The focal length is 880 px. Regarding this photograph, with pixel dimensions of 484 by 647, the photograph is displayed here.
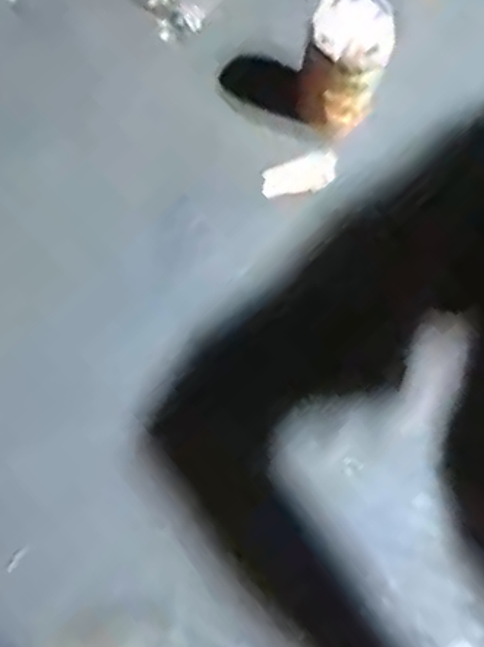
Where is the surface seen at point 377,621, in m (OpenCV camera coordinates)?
(0.116, 0.252, 0.800)

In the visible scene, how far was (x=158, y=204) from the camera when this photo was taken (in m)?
0.919

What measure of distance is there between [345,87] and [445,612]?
1.572 feet

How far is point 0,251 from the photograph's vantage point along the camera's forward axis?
0.893 metres

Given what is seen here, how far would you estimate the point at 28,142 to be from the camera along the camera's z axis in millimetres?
939

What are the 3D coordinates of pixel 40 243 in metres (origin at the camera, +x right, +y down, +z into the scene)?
(-0.208, -0.083, 0.898)

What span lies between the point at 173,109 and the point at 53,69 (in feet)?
0.473

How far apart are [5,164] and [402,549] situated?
1.821ft

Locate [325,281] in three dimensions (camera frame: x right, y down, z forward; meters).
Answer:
(0.085, -0.045, 0.905)

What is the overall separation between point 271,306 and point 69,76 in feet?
1.139

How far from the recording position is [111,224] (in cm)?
90.8

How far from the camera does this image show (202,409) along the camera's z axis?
0.883 metres

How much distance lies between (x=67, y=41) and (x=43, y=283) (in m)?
0.288

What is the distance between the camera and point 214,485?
885mm

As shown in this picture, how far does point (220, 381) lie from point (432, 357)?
20.7 centimetres

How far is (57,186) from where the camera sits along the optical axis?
3.029ft

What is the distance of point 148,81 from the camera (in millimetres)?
960

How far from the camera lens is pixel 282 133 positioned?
92.4 centimetres
